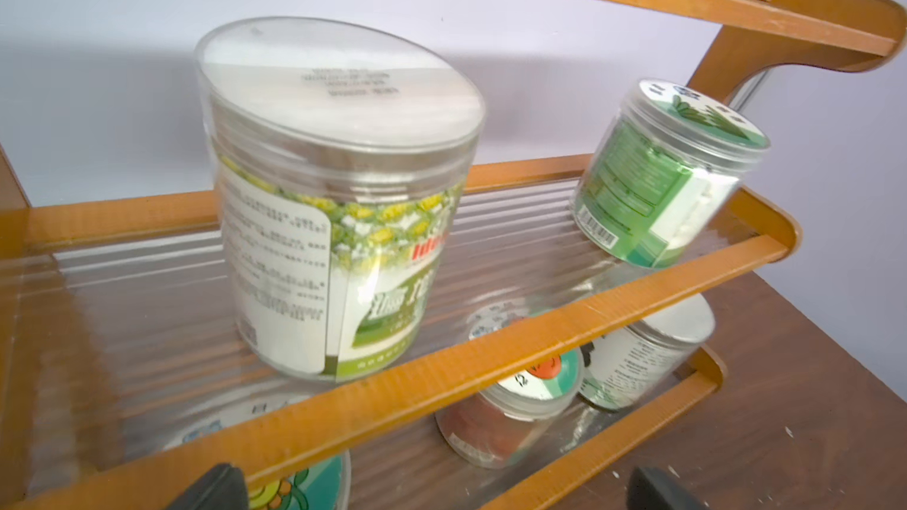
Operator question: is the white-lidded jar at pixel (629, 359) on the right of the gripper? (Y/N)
Y.
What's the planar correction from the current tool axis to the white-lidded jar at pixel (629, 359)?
Right: 15.3 cm, down: 12.4 cm.
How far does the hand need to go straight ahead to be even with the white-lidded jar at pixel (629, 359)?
17.5 cm.
